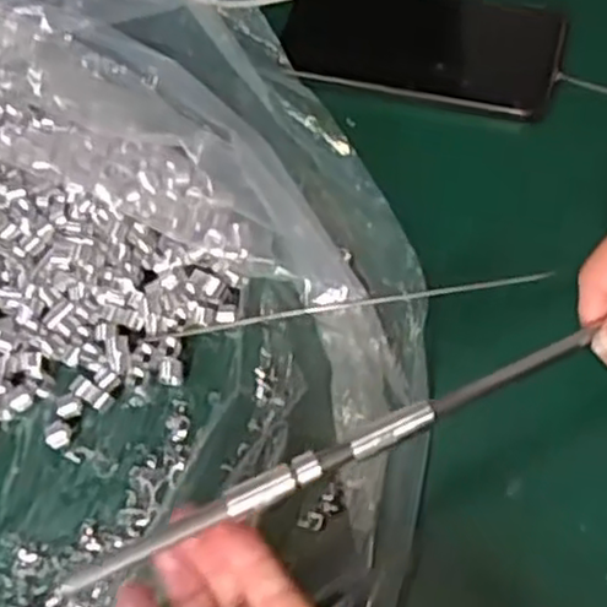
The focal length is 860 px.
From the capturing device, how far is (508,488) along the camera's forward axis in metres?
0.38

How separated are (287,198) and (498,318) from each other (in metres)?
0.12

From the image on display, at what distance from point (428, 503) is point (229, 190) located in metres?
0.18

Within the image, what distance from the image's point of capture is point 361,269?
434 mm

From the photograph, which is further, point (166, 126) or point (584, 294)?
point (166, 126)

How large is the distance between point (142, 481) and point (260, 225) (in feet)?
0.44

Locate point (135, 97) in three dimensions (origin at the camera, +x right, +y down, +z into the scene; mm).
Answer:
(-90, -112, 472)

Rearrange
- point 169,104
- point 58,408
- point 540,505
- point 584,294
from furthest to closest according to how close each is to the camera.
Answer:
point 169,104
point 58,408
point 540,505
point 584,294

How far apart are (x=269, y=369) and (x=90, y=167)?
149 mm

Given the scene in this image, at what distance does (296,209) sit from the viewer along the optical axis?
1.448ft

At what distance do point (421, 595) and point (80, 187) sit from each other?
0.871 feet

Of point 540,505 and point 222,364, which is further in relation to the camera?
point 222,364

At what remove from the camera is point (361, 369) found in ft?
1.33

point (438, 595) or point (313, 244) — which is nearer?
point (438, 595)

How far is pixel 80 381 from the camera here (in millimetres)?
431

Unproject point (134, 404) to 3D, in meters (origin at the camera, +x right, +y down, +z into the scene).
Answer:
(-0.081, 0.048, 0.430)

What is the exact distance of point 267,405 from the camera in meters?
0.41

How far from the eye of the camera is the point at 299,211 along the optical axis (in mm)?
441

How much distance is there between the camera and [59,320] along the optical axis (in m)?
0.45

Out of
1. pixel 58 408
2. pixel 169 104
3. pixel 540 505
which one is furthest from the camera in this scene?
pixel 169 104

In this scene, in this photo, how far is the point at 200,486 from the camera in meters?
0.40

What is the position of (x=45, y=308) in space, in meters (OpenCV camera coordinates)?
(-0.129, 0.002, 0.450)

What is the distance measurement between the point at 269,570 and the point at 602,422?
0.545ft
